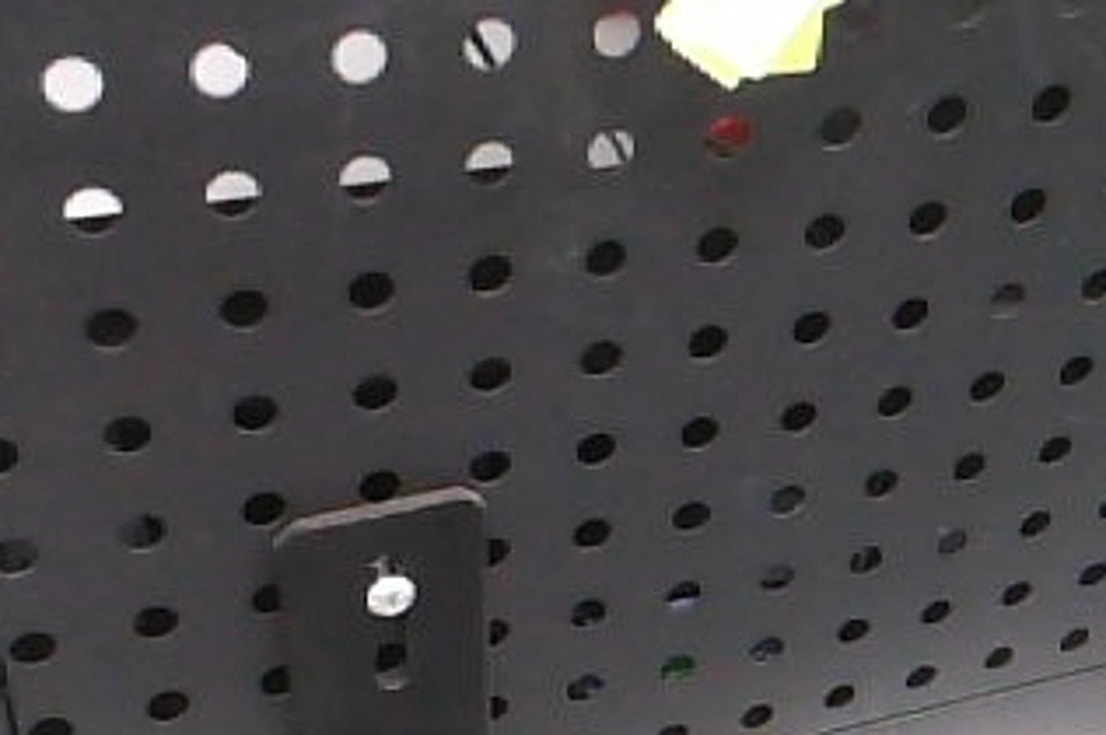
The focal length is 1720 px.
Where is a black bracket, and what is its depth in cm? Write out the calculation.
Location: (383, 593)
Edges: (295, 717), (487, 698)
Size in pixels = sqrt((487 - 295)^2 + (717 - 698)^2) = 193 px
Actual size: about 2.9 cm
Distance = focal length * actual size / size in pixels = 1720 * 2.9 / 193 = 25.8 cm
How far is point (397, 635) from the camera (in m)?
0.25
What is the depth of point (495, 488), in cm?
24.7
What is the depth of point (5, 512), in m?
0.22
